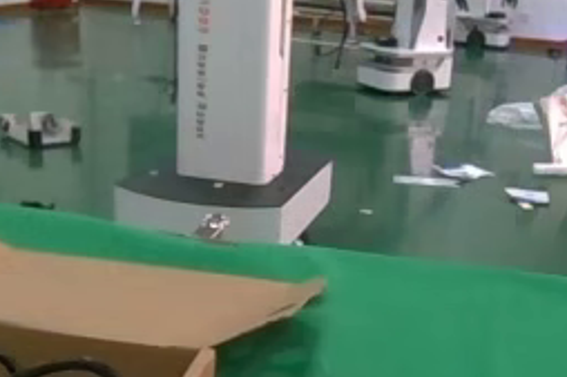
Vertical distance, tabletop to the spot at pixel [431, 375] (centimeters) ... 0.0
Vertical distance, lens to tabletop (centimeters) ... 28.6
